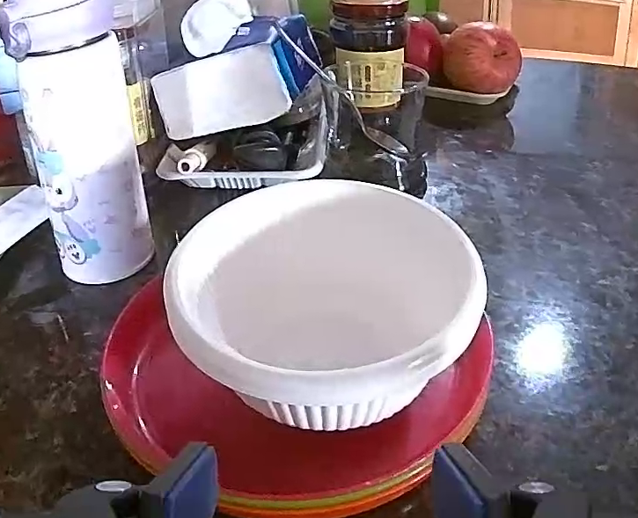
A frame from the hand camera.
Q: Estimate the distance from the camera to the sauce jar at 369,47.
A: Its depth is about 52.4 cm.
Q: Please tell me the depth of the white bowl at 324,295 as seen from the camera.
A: Maybe 30.0 cm.
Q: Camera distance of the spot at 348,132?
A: Depth: 50.6 cm.
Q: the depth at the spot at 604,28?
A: 256.8 cm.
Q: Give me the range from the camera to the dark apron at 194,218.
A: I can't tell, because I don't see any dark apron.
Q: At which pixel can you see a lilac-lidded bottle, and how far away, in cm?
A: 78,137, 36.3 cm
